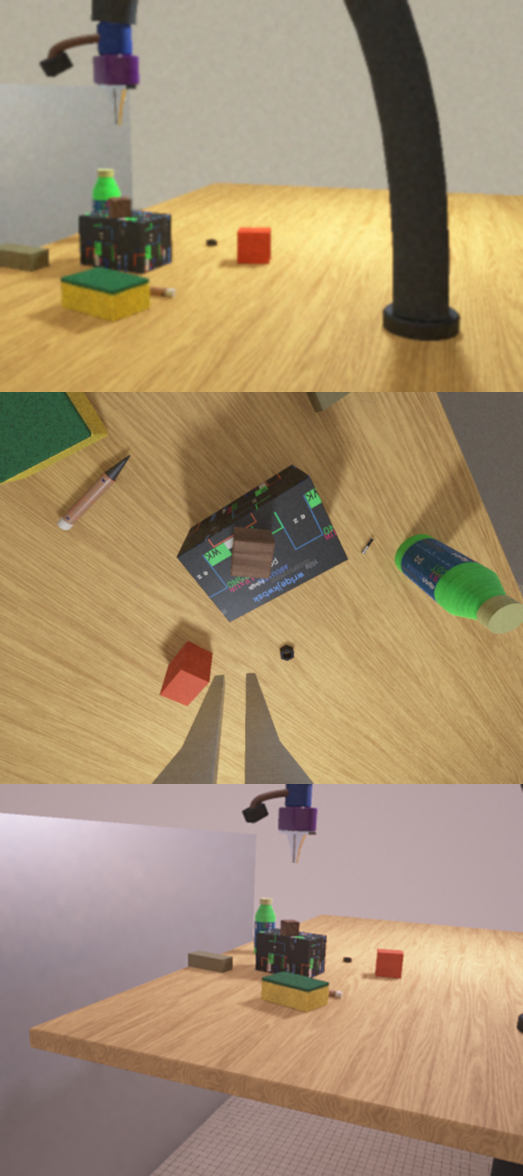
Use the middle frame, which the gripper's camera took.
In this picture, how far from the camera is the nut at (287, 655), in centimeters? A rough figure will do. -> 40
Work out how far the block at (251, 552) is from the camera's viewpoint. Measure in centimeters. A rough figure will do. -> 21
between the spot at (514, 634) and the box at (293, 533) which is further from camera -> spot at (514, 634)
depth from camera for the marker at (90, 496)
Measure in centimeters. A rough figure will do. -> 27
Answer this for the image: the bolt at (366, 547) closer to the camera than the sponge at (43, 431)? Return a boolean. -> False
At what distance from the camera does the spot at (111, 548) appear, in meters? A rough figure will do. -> 0.31
